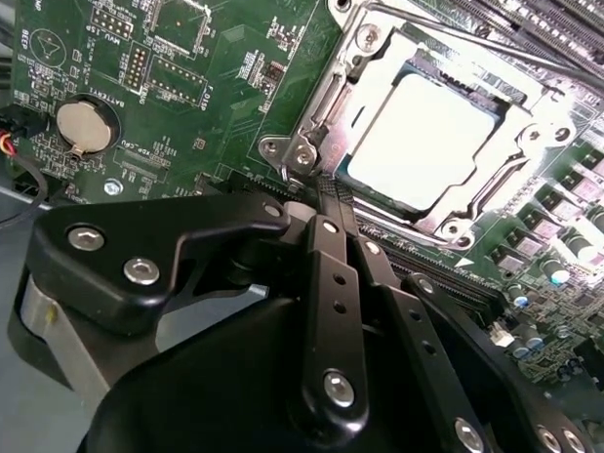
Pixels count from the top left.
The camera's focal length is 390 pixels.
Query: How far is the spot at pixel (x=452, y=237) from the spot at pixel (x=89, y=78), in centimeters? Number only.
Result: 15.4
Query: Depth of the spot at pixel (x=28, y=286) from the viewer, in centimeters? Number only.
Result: 7.2
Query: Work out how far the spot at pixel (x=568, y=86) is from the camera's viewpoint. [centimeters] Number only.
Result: 13.4
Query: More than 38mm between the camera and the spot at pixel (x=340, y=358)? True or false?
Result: true
